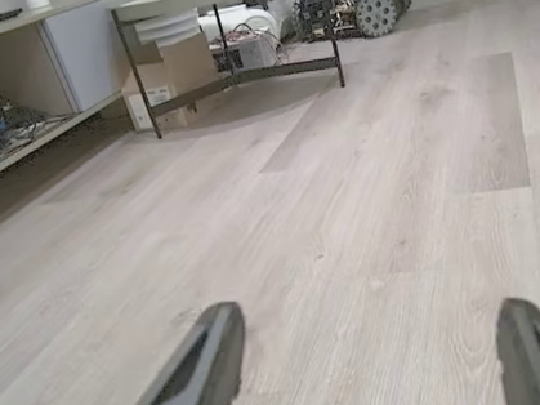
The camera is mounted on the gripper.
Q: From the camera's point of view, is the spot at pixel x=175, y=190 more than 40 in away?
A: Yes
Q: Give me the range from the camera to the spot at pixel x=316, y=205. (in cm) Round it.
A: 152 cm
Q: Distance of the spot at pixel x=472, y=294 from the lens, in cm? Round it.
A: 102 cm
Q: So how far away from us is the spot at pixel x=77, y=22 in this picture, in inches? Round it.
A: 93 in
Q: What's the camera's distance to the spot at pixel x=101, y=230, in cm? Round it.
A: 176 cm
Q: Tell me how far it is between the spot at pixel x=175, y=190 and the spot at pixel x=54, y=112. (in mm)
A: 727 mm
